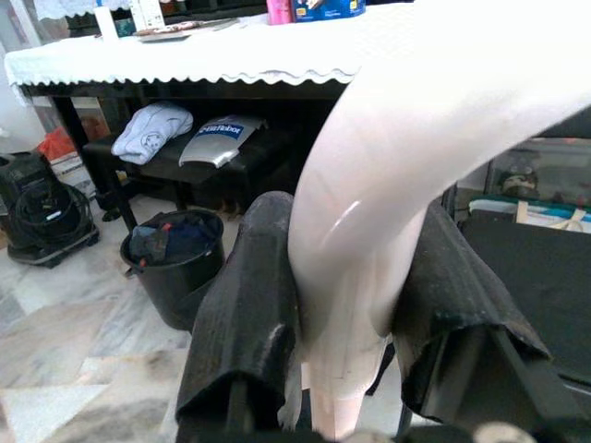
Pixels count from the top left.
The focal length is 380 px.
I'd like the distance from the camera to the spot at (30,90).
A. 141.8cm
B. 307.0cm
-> A
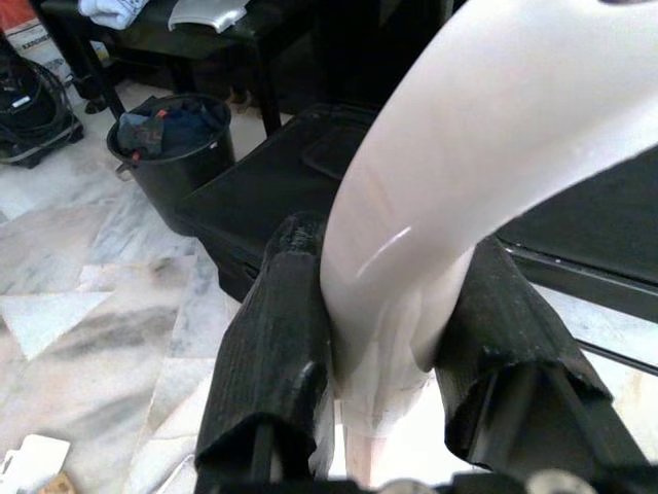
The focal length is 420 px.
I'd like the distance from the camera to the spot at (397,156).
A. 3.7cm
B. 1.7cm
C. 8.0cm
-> C
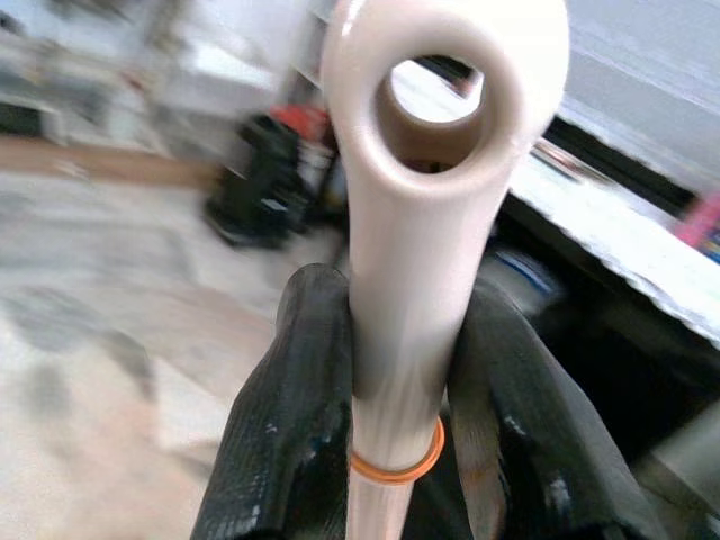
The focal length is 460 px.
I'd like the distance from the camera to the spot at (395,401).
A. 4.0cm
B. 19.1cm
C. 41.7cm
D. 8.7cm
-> D
